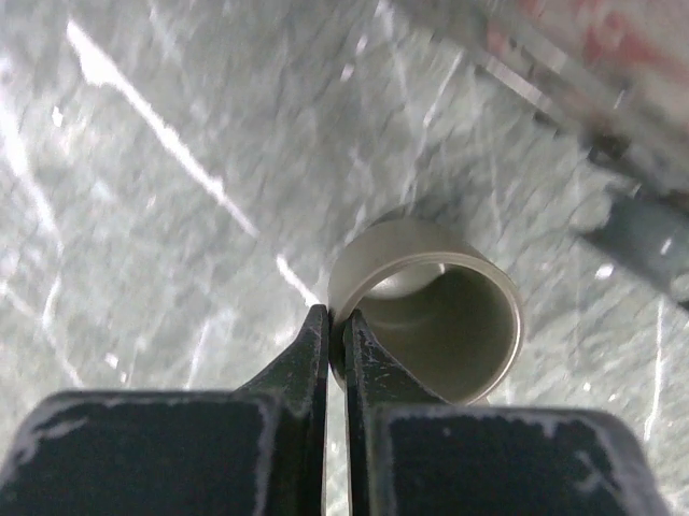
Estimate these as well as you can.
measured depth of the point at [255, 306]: 7.7 inches
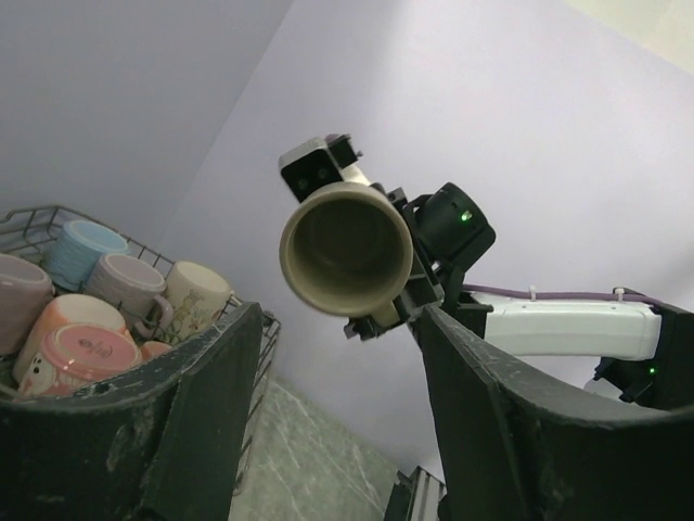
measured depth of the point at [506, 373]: 3.9 inches
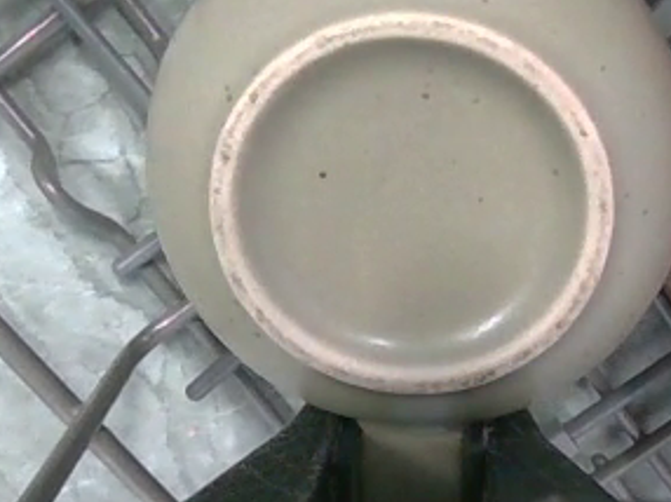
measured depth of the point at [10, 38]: 7.2 inches
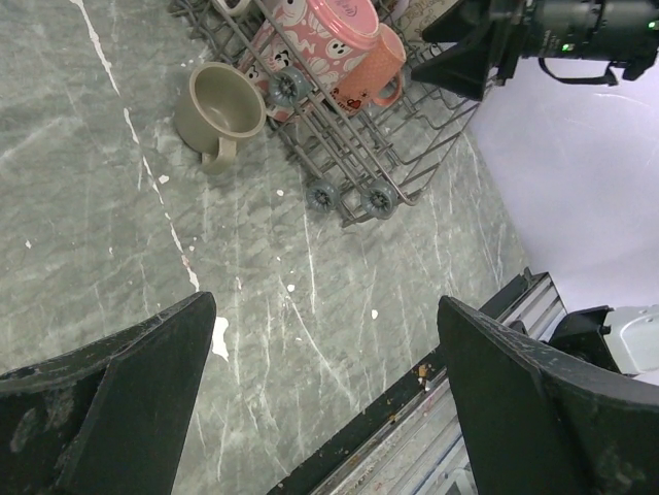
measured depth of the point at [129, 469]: 3.4 inches
